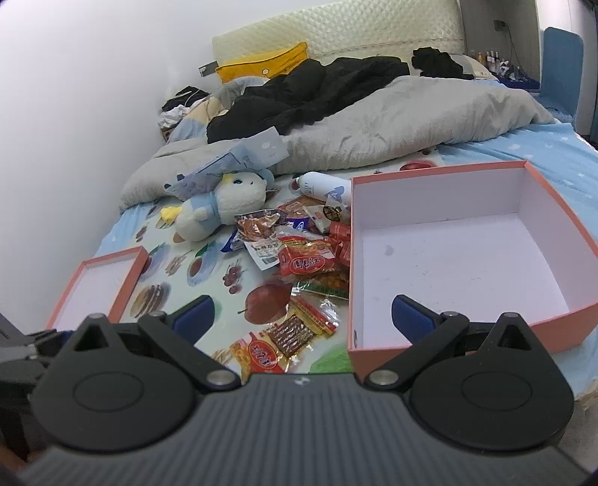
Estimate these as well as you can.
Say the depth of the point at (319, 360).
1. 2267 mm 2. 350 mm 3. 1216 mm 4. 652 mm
2.

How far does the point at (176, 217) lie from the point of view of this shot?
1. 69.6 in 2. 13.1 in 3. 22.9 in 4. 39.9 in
3.

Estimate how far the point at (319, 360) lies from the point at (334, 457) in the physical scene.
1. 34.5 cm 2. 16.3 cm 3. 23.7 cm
1.

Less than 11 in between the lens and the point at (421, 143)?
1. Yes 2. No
2.

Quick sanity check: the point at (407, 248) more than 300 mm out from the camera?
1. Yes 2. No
1.

